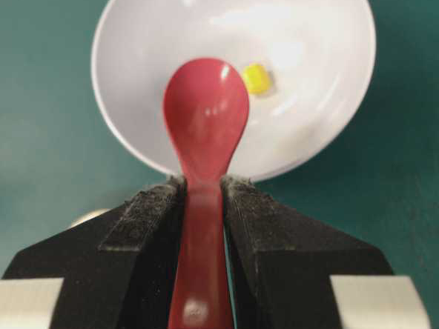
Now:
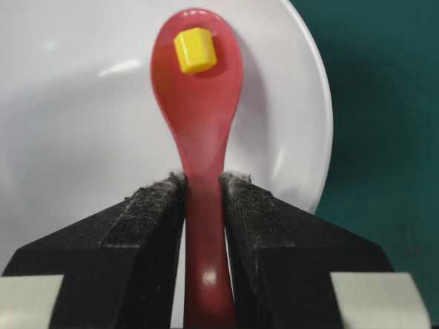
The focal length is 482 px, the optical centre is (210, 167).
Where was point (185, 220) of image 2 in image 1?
on the gripper
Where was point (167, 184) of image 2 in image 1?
on the gripper
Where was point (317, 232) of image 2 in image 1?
on the gripper
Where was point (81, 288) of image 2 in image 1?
on the gripper
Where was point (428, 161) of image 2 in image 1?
out of view
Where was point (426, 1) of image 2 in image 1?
out of view
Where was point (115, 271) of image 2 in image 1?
on the gripper
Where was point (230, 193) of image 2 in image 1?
on the gripper
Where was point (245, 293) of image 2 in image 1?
on the gripper
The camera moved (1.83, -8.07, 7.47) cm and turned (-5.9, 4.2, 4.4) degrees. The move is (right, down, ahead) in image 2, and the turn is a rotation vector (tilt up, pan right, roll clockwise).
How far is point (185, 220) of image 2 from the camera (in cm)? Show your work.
Match in image 1: it moves with the camera, so can't triangulate
Depth by eye: about 14.2 cm
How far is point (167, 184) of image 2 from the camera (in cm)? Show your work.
Match in image 1: it moves with the camera, so can't triangulate
Depth by eye: about 13.6 cm
